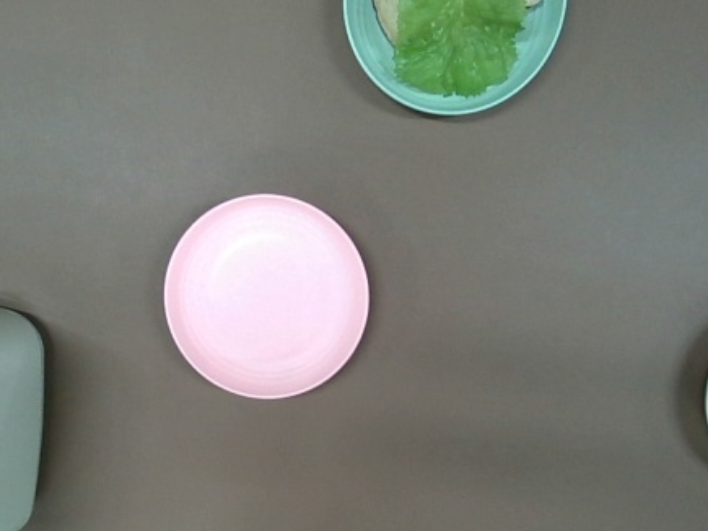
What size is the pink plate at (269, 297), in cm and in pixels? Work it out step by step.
Real span ≈ 20.1 cm
Edges: (193, 223), (339, 369)
Span in the image = √((339 - 193)² + (369 - 223)²) = 206 px
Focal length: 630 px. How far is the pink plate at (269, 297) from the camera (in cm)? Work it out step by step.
Distance from the camera = focal length × real span / span in the image = 630 × 20.1 / 206 = 61.5 cm
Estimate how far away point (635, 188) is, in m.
0.605
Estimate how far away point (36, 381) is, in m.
0.631
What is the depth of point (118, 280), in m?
0.641
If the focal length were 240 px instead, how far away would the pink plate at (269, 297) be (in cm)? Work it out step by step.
Distance from the camera = focal length × real span / span in the image = 240 × 20.1 / 206 = 23.4 cm
